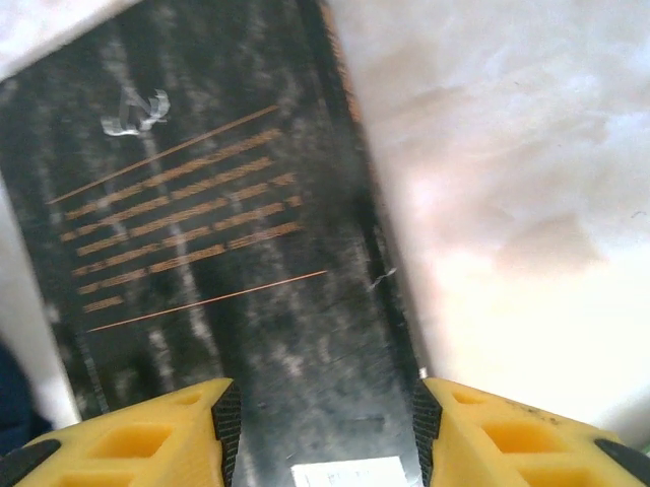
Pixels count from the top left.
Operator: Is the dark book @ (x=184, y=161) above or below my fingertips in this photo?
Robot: above
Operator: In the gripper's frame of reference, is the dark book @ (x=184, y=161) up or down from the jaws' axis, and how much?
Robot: up: 3.9 centimeters
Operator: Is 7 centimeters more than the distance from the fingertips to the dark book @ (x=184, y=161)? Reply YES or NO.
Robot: NO
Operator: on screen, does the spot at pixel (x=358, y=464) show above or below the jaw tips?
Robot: below
